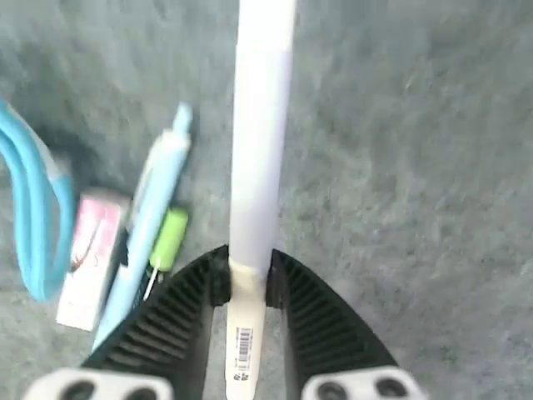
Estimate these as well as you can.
How much length does the pink eraser @ <90, 258> have? A rough figure will do.
It's 6 centimeters long.
How far away does the white pen @ <259, 126> sit from the point where this was shot? A rough figure will do.
Around 10 centimeters.
